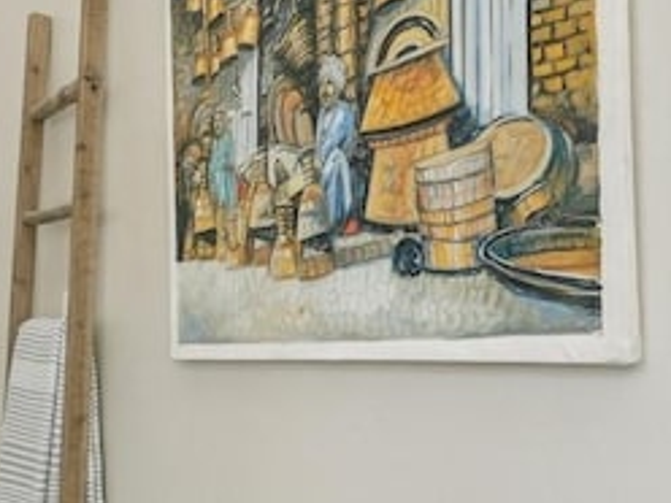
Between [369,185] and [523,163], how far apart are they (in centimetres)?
27

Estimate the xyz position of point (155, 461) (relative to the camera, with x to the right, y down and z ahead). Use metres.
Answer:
(-0.35, 0.41, 1.89)

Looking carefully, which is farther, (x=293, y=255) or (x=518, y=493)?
(x=293, y=255)

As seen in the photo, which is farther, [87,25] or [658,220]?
[87,25]

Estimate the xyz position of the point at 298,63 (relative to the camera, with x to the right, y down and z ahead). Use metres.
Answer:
(-0.06, -0.29, 1.60)

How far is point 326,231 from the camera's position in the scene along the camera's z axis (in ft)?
4.98

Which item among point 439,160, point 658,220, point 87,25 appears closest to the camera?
point 658,220

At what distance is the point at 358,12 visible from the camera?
1.51 metres

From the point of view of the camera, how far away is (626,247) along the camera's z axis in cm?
114

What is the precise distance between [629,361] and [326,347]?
50 cm

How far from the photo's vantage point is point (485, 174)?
129cm

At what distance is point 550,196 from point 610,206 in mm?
78

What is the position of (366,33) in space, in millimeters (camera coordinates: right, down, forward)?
(38, -308, 1490)

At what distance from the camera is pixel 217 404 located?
1.74 m

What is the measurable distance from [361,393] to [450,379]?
6.9 inches

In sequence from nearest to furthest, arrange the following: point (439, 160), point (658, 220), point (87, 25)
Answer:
point (658, 220) → point (439, 160) → point (87, 25)

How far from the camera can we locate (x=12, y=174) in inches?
99.7

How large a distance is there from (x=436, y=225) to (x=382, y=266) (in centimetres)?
12

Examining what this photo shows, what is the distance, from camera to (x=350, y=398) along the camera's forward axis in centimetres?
149

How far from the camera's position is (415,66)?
1.40 meters

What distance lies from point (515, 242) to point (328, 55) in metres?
0.48

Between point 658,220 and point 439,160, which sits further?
point 439,160

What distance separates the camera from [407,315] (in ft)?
4.53
